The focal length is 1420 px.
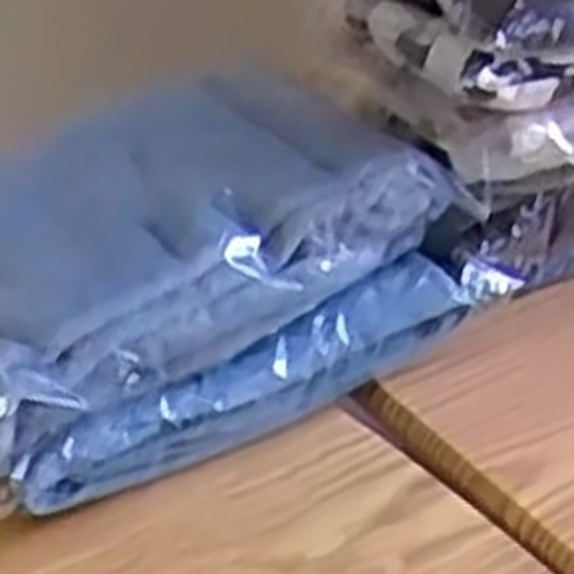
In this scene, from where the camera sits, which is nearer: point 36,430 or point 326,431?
point 36,430

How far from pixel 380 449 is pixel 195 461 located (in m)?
0.089

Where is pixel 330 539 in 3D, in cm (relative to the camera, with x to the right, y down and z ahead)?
(1.9, 11.2, 62.7)

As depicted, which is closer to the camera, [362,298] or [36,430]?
[36,430]

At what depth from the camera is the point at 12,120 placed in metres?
1.492

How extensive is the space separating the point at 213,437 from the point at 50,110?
844 millimetres

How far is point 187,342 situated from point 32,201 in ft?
0.416

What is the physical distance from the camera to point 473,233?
2.331 feet

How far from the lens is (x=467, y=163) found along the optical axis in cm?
71.8

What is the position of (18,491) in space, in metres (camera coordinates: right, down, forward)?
(-0.117, 0.090, 0.625)

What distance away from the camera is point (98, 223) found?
67.2 centimetres

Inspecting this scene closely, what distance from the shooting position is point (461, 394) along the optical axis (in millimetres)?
697

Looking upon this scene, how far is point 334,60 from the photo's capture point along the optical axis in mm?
795

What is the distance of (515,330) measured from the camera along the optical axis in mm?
728

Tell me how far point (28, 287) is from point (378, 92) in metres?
0.227

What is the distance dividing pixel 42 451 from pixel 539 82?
0.288 metres

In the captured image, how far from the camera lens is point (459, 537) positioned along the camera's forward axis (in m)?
0.621

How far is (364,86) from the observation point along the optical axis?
2.502 feet

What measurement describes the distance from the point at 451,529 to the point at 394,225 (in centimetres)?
15.3

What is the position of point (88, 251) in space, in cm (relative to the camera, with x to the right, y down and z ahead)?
(-8.9, -1.6, 65.3)

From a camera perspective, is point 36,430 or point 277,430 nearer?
point 36,430
